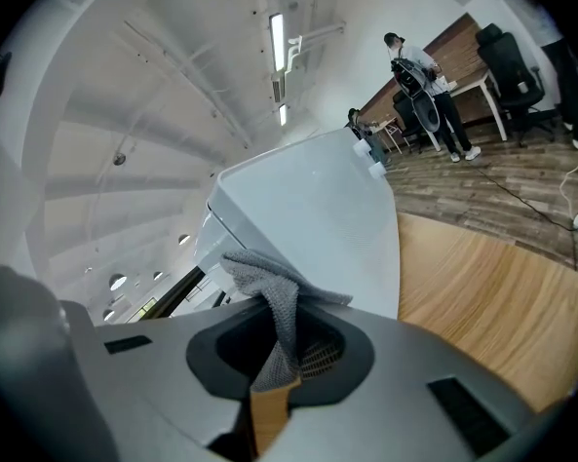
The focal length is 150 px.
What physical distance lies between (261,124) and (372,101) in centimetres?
372.7

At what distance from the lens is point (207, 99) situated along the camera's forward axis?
1.988 m

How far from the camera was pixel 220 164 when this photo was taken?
17.097 feet

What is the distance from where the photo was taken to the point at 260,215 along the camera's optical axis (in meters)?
0.095

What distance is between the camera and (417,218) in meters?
0.274

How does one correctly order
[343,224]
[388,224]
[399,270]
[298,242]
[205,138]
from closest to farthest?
[298,242] → [343,224] → [399,270] → [388,224] → [205,138]

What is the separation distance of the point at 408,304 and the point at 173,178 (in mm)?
5729

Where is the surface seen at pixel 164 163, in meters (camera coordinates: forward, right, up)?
(3.002, -3.345, 1.783)

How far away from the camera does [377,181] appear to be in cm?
33.1

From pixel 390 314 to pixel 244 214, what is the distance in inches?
7.98

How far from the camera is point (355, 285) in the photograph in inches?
4.89

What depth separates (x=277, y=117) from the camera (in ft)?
15.287

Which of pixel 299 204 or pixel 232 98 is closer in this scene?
pixel 299 204

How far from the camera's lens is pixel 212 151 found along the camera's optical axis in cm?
430.1

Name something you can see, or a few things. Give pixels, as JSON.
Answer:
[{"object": "bunched grey knitted cloth", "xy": [273, 287]}]

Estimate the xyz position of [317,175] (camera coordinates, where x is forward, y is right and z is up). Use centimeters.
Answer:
(13.9, 2.8, 5.4)

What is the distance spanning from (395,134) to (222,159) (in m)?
5.840

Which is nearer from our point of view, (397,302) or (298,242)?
(298,242)
